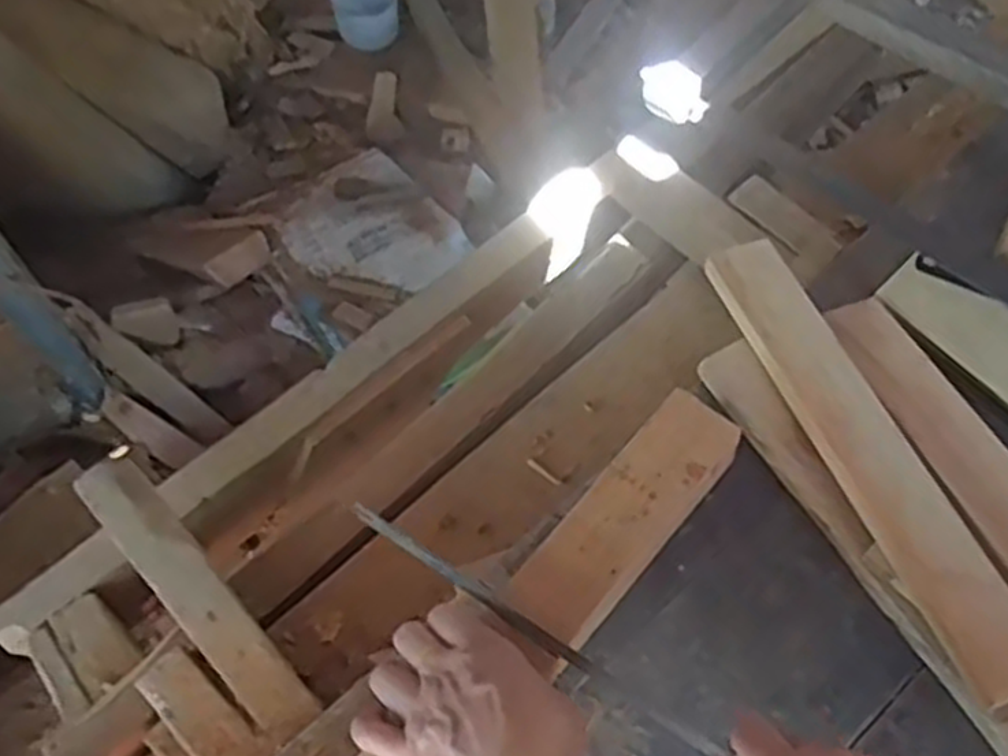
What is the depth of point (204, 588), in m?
0.559
